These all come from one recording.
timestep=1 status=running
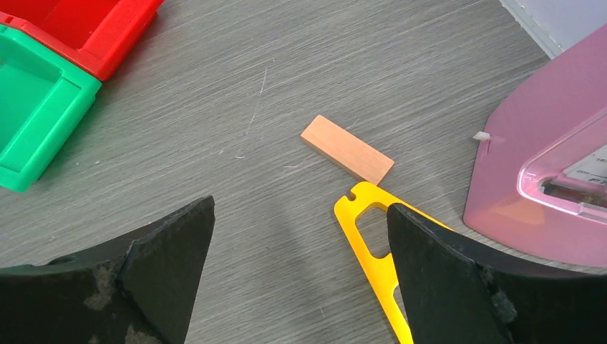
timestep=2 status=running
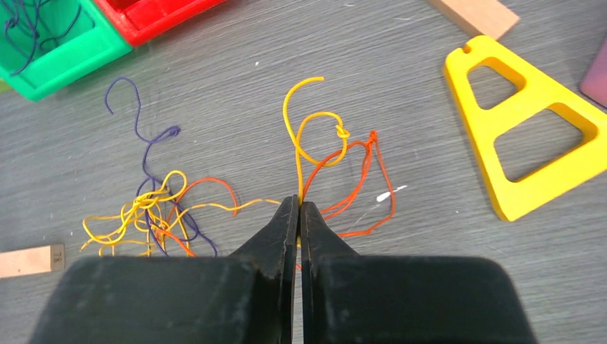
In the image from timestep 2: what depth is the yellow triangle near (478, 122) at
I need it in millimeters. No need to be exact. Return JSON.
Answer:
{"answer_mm": 220}
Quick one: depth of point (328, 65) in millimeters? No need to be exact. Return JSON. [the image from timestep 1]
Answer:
{"answer_mm": 295}
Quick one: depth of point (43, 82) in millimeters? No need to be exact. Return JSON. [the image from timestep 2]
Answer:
{"answer_mm": 290}
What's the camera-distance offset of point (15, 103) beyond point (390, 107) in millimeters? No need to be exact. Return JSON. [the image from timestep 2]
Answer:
{"answer_mm": 93}
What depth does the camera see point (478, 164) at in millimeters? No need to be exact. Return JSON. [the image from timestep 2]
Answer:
{"answer_mm": 231}
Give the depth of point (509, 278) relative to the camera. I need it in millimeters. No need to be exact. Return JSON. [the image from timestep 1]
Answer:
{"answer_mm": 62}
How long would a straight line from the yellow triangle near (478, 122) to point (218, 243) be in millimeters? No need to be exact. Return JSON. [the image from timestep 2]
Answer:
{"answer_mm": 229}
